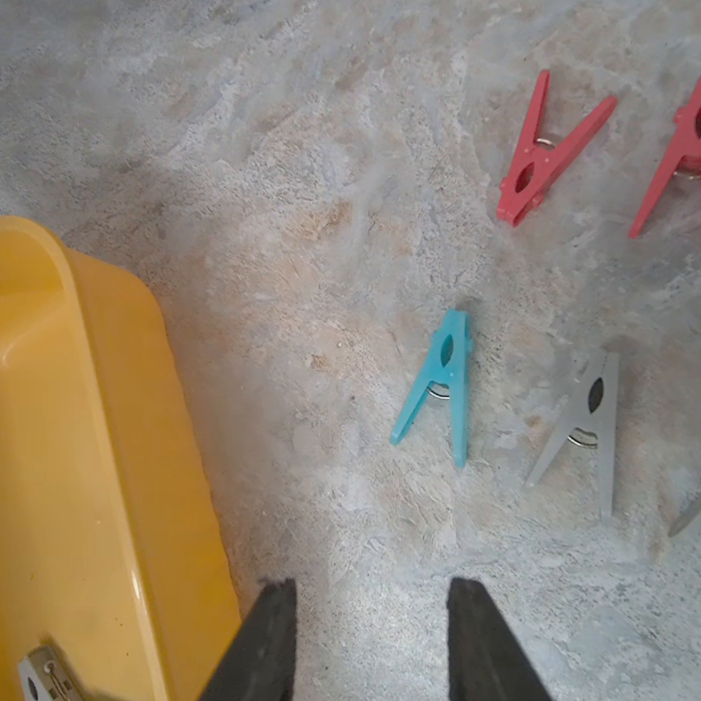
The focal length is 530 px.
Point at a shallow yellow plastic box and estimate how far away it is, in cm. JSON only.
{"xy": [25, 520], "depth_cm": 28.1}
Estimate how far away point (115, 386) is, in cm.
20.3
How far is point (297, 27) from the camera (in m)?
0.260
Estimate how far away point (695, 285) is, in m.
0.185
